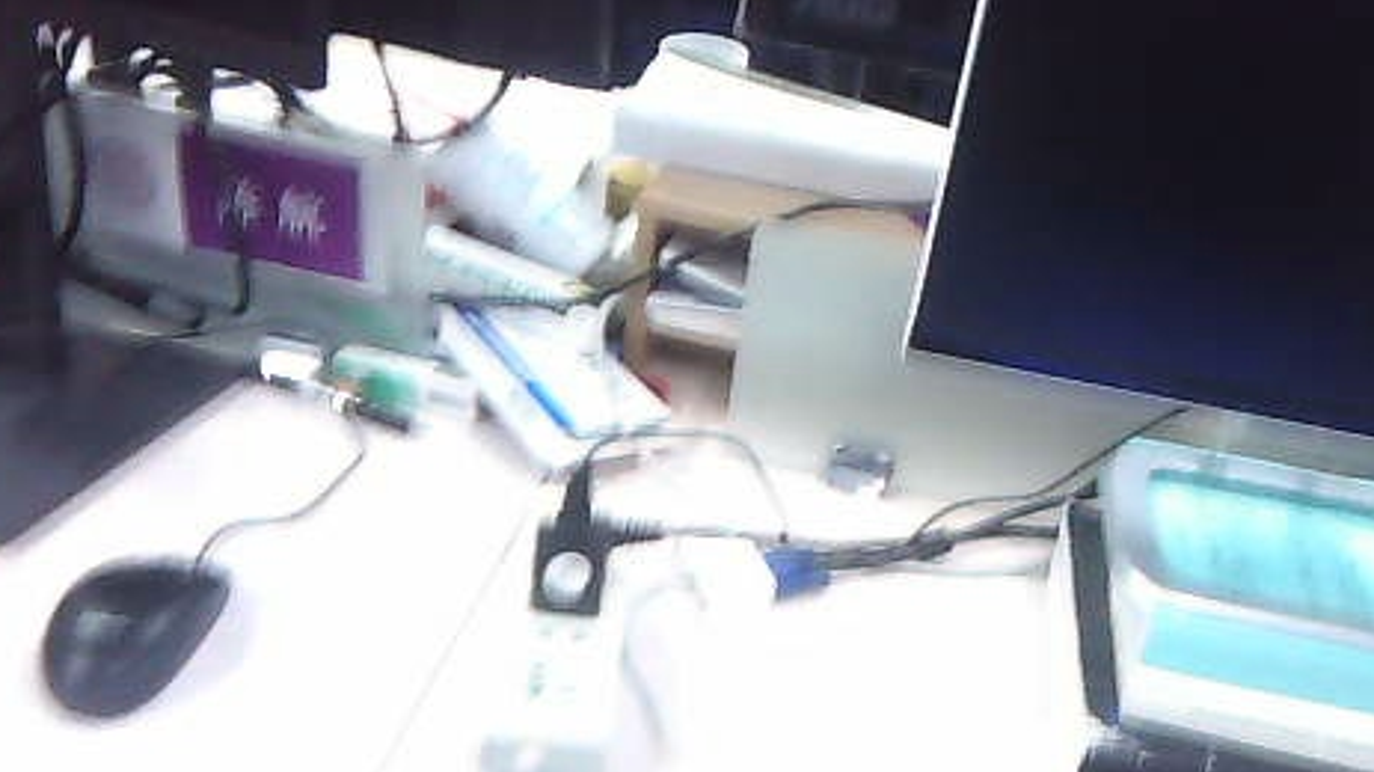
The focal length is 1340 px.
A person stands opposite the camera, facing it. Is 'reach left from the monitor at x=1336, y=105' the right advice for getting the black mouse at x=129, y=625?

no

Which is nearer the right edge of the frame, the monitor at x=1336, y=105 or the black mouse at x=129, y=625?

the monitor

